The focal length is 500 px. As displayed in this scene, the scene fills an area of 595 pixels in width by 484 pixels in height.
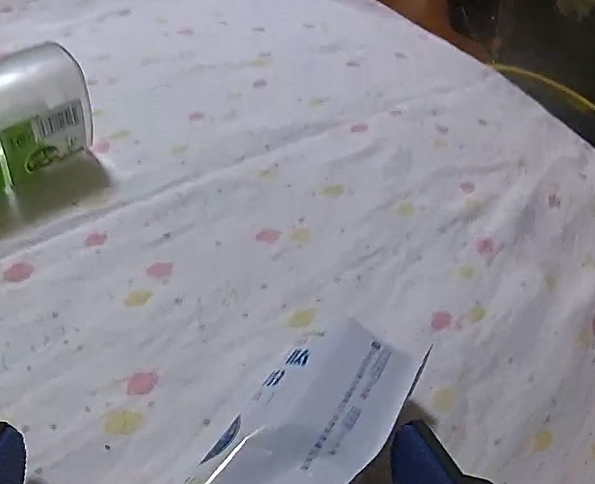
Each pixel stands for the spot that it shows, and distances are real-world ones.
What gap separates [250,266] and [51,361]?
0.241 ft

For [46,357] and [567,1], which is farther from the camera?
[567,1]

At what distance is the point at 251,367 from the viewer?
0.469ft

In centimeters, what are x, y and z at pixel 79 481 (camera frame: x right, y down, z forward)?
(-5.5, 6.2, 10.8)

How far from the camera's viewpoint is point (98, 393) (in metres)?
0.127

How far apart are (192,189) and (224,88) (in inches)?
3.43

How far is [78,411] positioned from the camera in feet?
0.399

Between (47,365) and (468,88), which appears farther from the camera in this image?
(468,88)

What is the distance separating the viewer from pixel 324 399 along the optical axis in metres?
0.121

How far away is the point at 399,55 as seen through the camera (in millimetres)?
327

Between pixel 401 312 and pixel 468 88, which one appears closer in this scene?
pixel 401 312

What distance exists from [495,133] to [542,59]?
59.4cm

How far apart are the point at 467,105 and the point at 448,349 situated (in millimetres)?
187

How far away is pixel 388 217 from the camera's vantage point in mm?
201

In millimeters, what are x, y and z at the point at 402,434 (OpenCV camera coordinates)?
(27, 45, 111)

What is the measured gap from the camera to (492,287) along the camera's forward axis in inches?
7.23

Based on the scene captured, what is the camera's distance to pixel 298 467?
0.353 ft

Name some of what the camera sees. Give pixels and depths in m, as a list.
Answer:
- tablecloth [287,91]: 0.261 m
- green-banded jar [2,131]: 0.157 m
